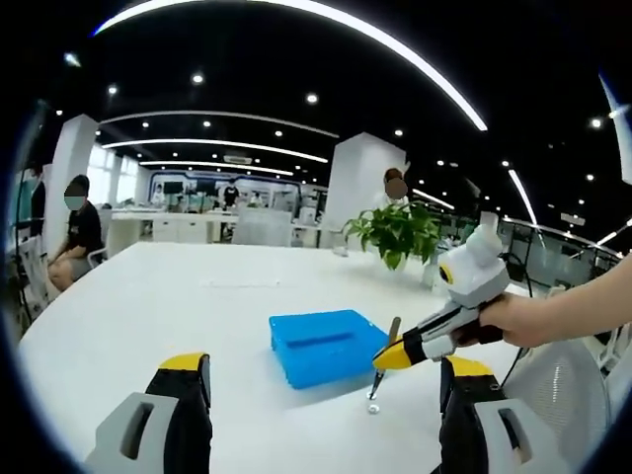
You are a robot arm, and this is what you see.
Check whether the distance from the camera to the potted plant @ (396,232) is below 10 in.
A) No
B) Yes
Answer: A) No
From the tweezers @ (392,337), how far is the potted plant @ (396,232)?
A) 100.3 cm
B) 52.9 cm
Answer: B) 52.9 cm
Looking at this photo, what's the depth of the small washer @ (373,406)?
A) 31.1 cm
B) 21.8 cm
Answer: B) 21.8 cm
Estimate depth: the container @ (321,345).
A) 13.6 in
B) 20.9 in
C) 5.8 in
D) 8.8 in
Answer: A) 13.6 in
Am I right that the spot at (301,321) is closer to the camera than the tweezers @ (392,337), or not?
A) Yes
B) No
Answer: B) No
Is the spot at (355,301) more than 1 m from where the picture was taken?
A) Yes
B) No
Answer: B) No
